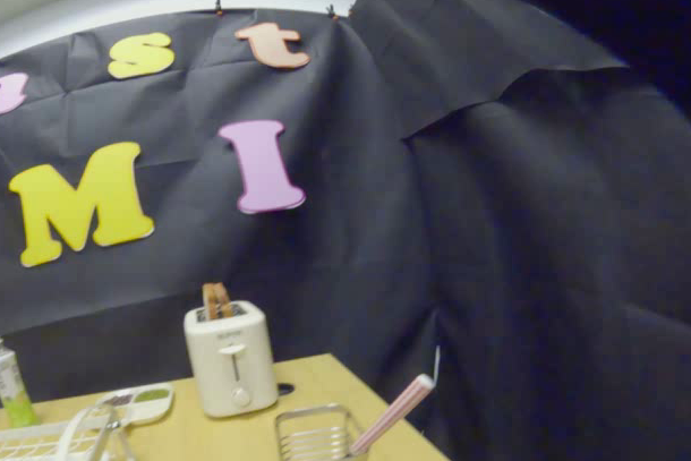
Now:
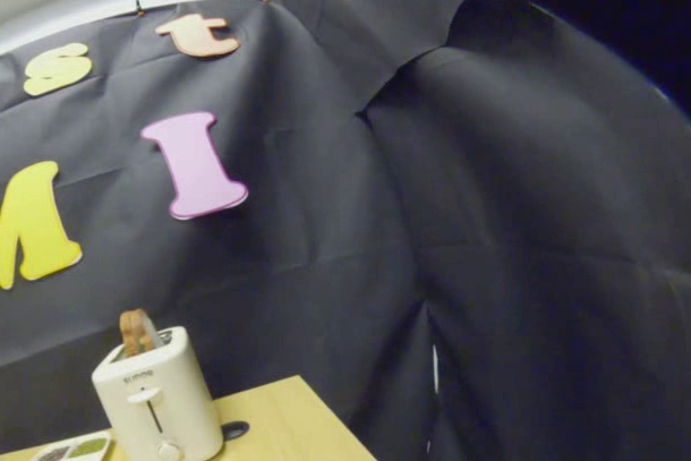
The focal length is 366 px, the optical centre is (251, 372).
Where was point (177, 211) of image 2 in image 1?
[244, 205]
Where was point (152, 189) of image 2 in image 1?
[223, 182]
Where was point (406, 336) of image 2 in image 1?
[416, 333]
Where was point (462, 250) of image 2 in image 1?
[472, 268]
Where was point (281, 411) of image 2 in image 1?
[319, 379]
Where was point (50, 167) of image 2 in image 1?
[133, 147]
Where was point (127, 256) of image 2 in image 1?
[194, 236]
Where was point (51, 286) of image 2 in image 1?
[120, 253]
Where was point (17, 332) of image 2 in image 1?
[82, 290]
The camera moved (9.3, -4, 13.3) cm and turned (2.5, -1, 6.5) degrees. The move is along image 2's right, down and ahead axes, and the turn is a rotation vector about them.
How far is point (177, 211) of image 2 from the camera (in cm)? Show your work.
Match in image 1: (244, 205)
Lens distortion: too large to triangulate
Depth by eye ≈ 63.6 cm
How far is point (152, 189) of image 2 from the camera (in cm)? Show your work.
Match in image 1: (223, 182)
Lens distortion: too large to triangulate
Depth by eye ≈ 61.8 cm
